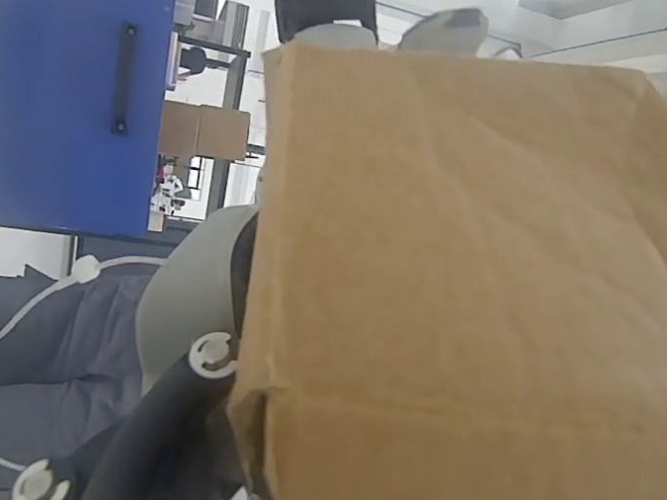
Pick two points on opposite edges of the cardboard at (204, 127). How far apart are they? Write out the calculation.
True size ≈ 8.0 cm
Edge pixels: (201, 155), (208, 105)
Apparent size = √((208 - 201)² + (155 - 105)²) = 50 px
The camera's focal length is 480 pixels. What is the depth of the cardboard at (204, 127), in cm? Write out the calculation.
Depth = focal length × true size / apparent size = 480 × 8.0 / 50 = 76.8 cm
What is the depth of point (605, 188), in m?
0.08
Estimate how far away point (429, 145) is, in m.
0.08
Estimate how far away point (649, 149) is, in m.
0.09
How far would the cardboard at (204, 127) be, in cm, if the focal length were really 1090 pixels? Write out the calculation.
Depth = focal length × true size / apparent size = 1090 × 8.0 / 50 = 174.4 cm
